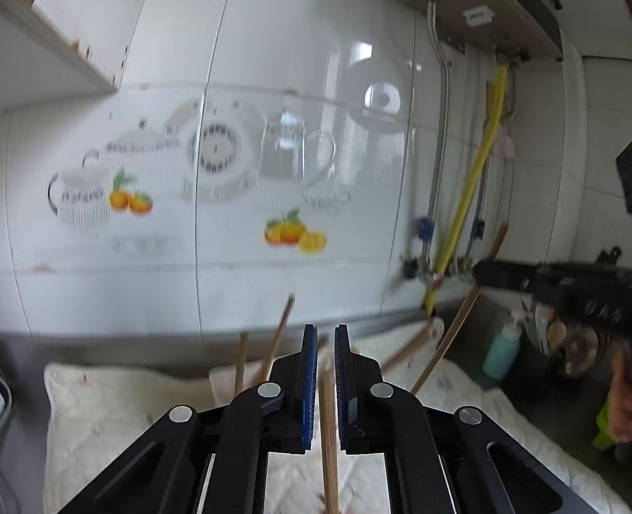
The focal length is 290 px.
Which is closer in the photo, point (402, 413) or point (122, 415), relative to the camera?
point (402, 413)

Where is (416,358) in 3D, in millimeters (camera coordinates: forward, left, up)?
(569, -216, -220)

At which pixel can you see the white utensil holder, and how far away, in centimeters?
(226, 381), 30.2 centimeters

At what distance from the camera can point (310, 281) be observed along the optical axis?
1.529 ft

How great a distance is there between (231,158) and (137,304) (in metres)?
0.252

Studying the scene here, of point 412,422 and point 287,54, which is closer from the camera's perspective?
point 412,422

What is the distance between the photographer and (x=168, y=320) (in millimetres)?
392

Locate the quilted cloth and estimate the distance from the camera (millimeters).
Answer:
[105,407], 323 millimeters

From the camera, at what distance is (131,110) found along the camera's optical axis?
283mm

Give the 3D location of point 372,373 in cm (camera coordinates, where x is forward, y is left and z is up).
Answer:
(8.5, -1.8, -3.7)

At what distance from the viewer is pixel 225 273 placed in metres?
0.407

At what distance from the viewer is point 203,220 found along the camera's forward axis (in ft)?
1.220

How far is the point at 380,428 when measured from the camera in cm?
6.3

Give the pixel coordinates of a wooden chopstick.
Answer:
(329, 449)

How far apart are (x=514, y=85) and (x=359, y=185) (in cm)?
41.7

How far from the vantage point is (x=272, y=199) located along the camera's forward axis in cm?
40.1

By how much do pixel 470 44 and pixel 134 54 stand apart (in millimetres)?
640

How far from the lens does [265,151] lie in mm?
375

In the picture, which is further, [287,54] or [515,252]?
[515,252]

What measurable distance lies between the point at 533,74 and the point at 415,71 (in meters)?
0.354
